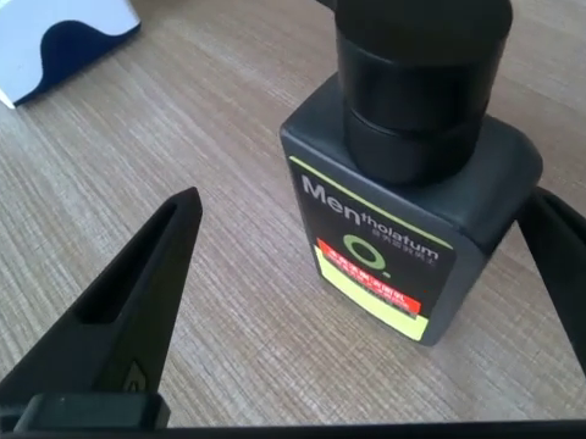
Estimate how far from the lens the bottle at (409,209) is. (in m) around 0.095 m
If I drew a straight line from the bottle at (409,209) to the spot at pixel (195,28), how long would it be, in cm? around 28.4 cm
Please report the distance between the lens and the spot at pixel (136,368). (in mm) around 80 mm
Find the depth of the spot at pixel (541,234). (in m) around 0.102 m
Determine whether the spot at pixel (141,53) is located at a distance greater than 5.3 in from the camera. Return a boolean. true
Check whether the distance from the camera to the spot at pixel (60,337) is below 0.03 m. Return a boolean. false
